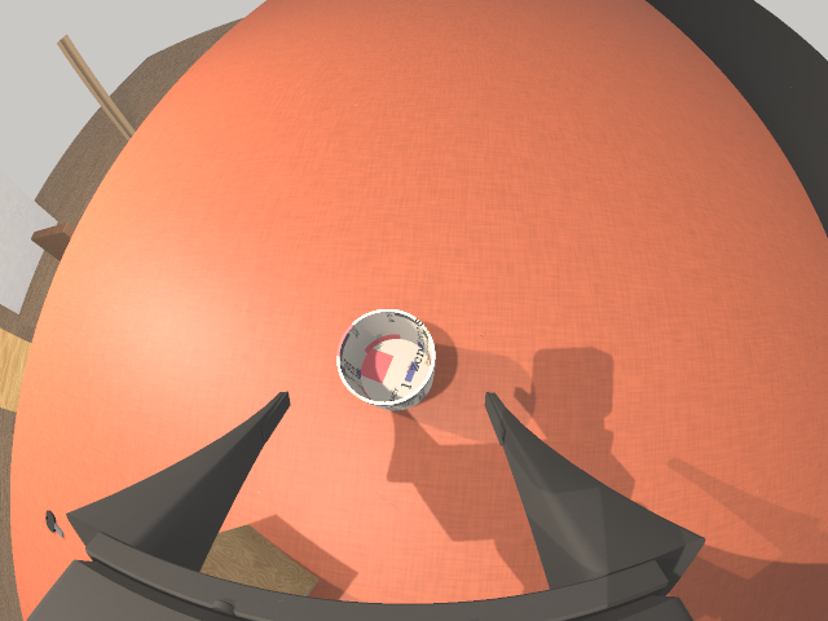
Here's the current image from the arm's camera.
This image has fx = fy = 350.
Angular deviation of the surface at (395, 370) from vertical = 90°
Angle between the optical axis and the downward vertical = 23°
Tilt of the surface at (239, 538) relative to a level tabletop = 90°
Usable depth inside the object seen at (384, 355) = 1.6in
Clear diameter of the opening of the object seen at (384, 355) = 1.9in
